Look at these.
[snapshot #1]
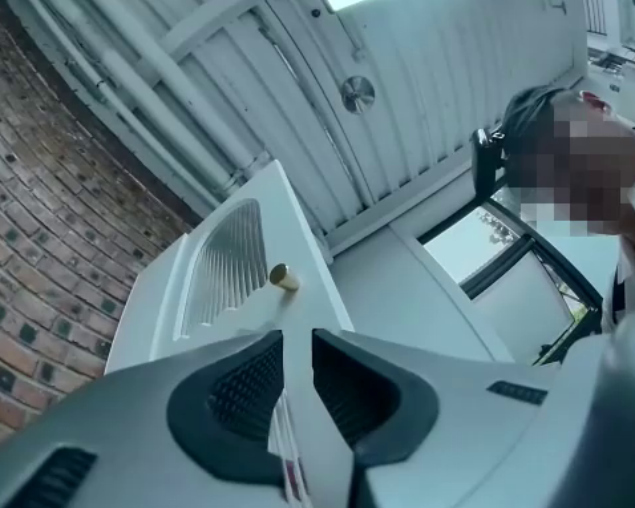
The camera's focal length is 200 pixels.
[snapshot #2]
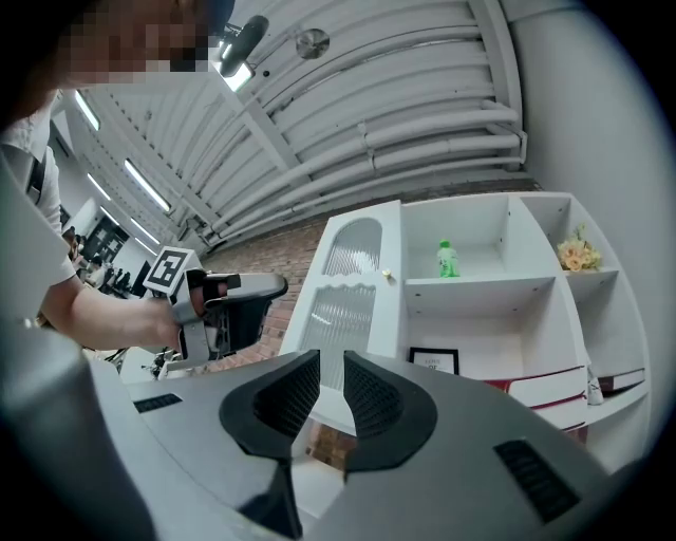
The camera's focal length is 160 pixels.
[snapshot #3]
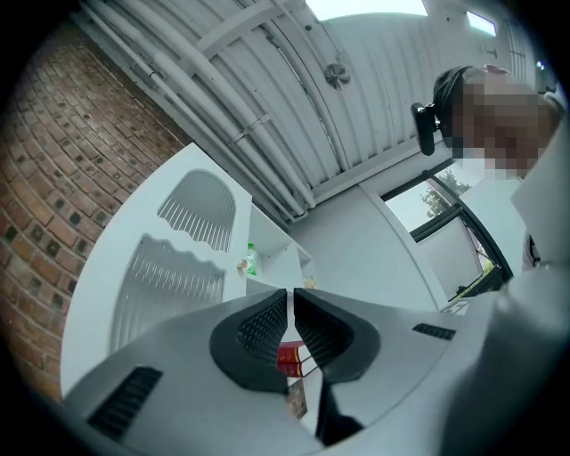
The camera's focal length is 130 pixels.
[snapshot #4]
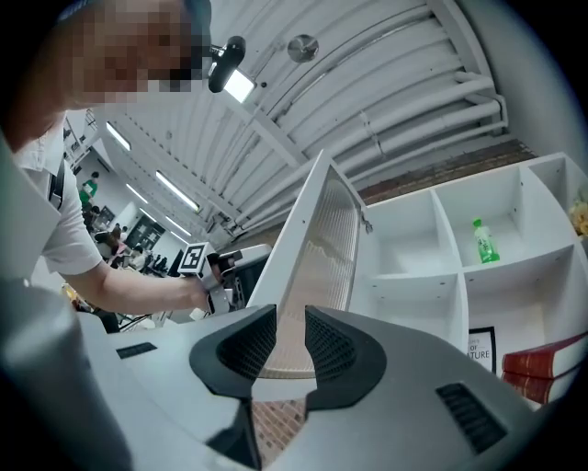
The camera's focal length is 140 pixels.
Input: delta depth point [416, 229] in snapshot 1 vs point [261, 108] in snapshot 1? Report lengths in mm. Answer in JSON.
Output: {"answer_mm": 749}
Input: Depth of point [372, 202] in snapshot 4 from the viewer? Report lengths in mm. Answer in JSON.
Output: {"answer_mm": 971}
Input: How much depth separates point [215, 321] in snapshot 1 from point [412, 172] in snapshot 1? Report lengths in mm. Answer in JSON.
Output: {"answer_mm": 1516}
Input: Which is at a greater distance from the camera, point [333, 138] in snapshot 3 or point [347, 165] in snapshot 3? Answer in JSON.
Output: {"answer": "point [347, 165] in snapshot 3"}
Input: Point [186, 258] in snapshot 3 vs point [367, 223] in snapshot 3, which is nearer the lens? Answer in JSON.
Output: {"answer": "point [186, 258] in snapshot 3"}
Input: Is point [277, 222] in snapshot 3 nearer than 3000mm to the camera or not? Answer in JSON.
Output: {"answer": true}
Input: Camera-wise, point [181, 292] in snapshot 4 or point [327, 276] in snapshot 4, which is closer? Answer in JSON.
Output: {"answer": "point [181, 292] in snapshot 4"}
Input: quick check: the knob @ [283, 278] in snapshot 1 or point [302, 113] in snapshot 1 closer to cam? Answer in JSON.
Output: {"answer": "knob @ [283, 278] in snapshot 1"}
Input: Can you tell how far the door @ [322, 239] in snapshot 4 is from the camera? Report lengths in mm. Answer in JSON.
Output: {"answer_mm": 307}
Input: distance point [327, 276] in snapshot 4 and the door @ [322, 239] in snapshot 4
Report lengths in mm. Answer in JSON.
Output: {"answer_mm": 83}
